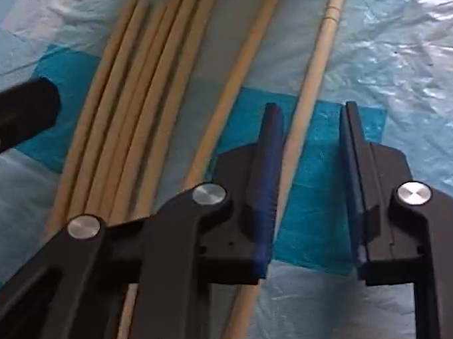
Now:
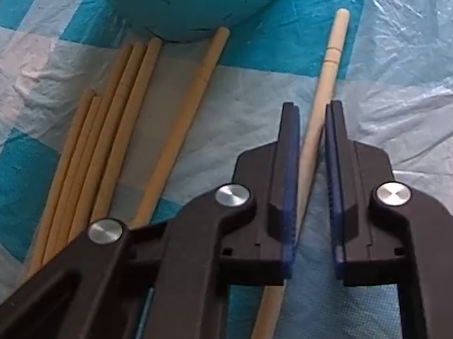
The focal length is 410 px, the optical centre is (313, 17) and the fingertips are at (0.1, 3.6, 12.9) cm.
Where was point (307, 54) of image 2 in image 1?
out of view
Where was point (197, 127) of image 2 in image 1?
[276, 23]
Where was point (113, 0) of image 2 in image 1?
out of view
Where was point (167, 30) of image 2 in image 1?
out of view
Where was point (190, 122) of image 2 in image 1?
[269, 19]
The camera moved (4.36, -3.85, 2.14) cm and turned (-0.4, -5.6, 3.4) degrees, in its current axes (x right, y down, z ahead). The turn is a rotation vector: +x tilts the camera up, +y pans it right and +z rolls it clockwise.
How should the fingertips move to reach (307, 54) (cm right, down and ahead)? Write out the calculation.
Match in image 1: out of view, so can't triangulate
Depth ≈ 14.9 cm
Right of the camera = (x - centre x) × depth / focal length = (307 - 313) × 14.9 / 410 = -0.2 cm
Down from the camera = (y - centre y) × depth / focal length = (54 - 17) × 14.9 / 410 = 1.3 cm
From the fingertips = (right, down, depth) - fingertips = (-0.2, 1.3, 14.9) - (0.1, 3.6, 12.9) = (-0.3, -2.3, 2.0) cm
Between the fingers? no
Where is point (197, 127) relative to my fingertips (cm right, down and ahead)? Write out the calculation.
Match in image 1: (276, 23)
Lens distortion: small
With the camera's turn undone = (276, 23) rotated by (0.4, 5.6, -3.4) degrees = (316, 21)
Shift in x = 316 - 197 = 119 px
Pixels from centre = 316 - 313 = 3 px
Depth = (focal length × move right - pixels from centre × move ahead) / shift = (410 × 4.36 - 3 × 2.14) / 119 = (1787.6 - 6.42) / 119 = 1781.18 / 119 = 15.0 cm
Right of the camera ≈ -4.5 cm
Down from the camera ≈ 4.3 cm
From the fingertips = (right, down, depth) - fingertips = (-4.5, 4.3, 15.0) - (0.1, 3.6, 12.9) = (-4.6, 0.7, 2.1) cm
Between the fingers? no
